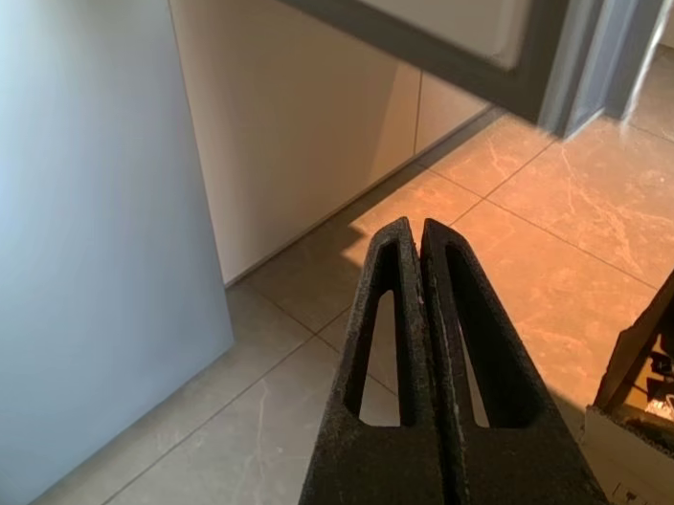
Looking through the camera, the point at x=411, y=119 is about 138 cm away.
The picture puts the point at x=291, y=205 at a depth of 122 cm.
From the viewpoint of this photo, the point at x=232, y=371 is 116 cm away.
